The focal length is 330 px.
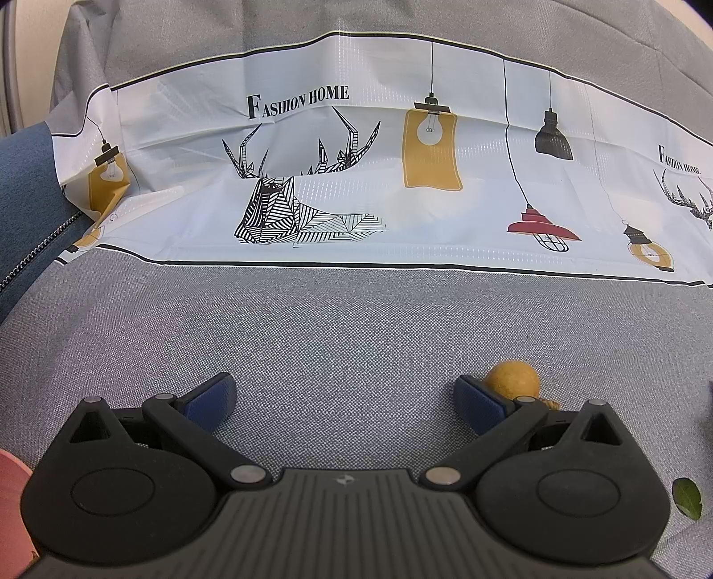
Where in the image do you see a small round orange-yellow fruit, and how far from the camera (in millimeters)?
[513,380], 130 millimeters

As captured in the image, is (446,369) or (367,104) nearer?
(446,369)

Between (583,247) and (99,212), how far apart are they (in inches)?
20.79

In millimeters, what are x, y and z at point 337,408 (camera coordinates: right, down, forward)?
(-5, 51, 146)

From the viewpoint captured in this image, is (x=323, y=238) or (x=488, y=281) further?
(x=323, y=238)

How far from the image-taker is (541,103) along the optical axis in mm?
312

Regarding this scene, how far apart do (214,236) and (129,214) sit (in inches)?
5.74

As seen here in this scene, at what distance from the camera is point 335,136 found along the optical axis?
321mm

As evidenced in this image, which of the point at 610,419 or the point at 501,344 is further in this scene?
the point at 501,344

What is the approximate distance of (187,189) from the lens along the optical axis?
34.4 centimetres

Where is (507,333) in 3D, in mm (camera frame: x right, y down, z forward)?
(93, 21, 177)

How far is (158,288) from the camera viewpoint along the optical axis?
21.3 cm

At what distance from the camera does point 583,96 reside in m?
0.300

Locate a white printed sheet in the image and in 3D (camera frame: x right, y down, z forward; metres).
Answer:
(357, 187), at (0.009, -0.109, 0.317)

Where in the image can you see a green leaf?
(687, 498)

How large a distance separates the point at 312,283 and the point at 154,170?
0.293 m

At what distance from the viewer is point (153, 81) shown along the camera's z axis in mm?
284

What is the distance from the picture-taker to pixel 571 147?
12.79 inches

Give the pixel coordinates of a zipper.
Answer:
(43,245)

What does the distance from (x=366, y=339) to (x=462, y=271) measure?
9.4 centimetres

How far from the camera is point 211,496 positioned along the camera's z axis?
0.050 metres
